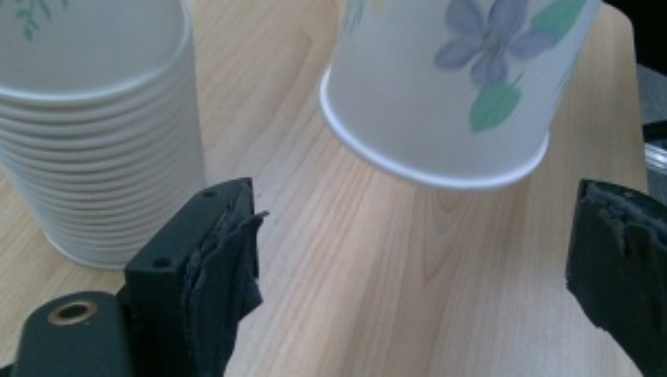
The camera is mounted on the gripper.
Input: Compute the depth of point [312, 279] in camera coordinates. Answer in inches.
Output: 8.8 inches
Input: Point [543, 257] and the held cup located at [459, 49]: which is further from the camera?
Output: point [543, 257]
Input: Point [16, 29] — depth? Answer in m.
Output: 0.124 metres
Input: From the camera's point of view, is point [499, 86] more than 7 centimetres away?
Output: yes
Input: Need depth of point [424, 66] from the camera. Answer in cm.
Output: 10.9 centimetres
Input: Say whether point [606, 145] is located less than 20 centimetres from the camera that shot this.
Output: no
